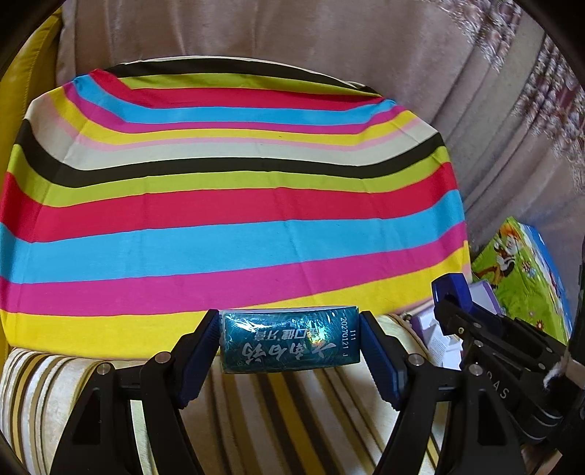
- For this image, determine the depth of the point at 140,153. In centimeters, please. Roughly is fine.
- It's roughly 31 centimeters from the lens.
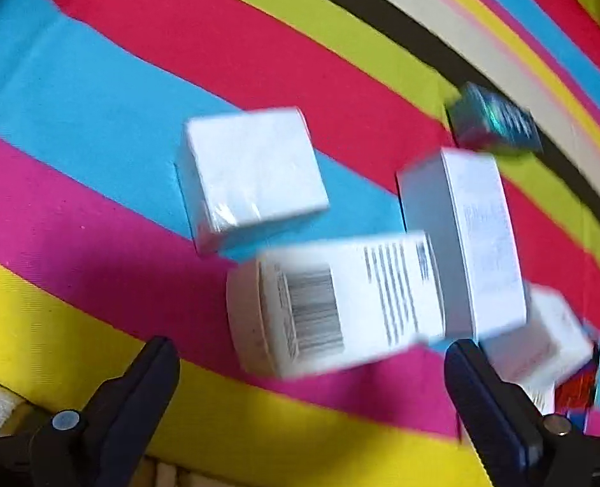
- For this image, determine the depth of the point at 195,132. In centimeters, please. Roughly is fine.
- It's roughly 12 centimeters from the lens.
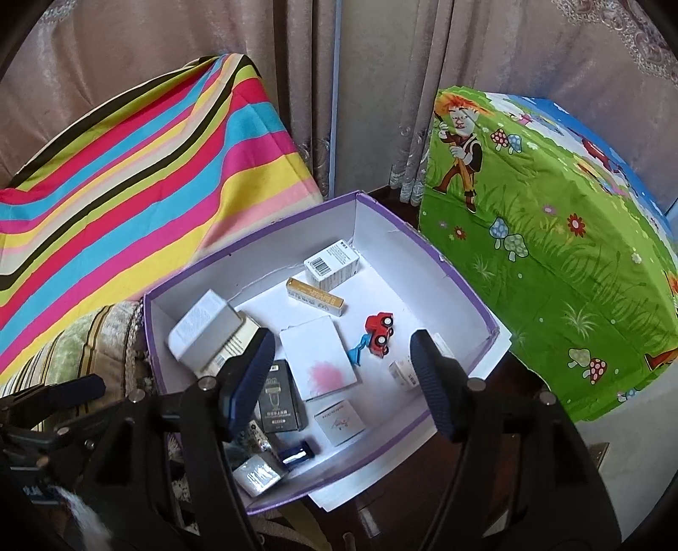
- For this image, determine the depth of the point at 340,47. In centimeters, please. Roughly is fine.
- It's roughly 53 centimeters from the lens.
